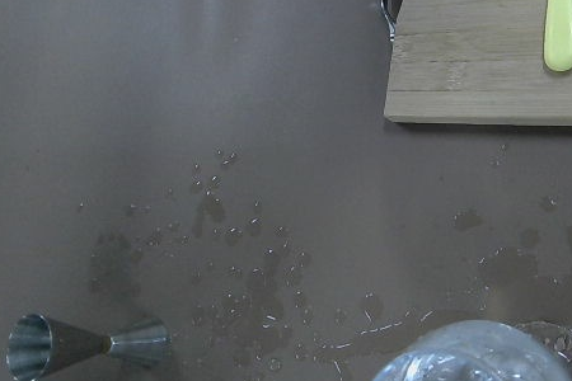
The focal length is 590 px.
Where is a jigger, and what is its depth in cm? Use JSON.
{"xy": [45, 346], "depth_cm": 42.9}
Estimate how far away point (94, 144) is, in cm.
60.5
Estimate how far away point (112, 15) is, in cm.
63.8
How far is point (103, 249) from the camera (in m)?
0.566
